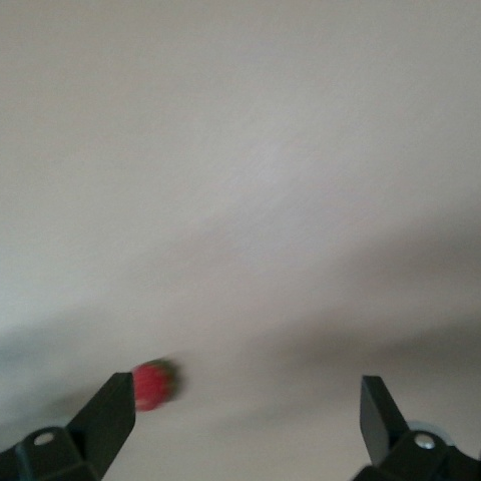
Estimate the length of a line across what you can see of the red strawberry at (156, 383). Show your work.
Physical size ≈ 3.2 cm
Endpoints: (154, 360), (158, 406)
Size in pixels = √((158 - 154)² + (406 - 360)²) = 46 px
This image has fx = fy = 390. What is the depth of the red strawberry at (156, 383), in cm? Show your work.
Depth = focal length · physical size / size in pixels = 390 · 3.2 / 46 = 27.1 cm
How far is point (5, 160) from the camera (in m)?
0.297
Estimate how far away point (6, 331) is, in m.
0.312
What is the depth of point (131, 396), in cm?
14.9
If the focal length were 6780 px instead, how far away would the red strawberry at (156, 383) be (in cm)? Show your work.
Depth = focal length · physical size / size in pixels = 6780 · 3.2 / 46 = 471.7 cm
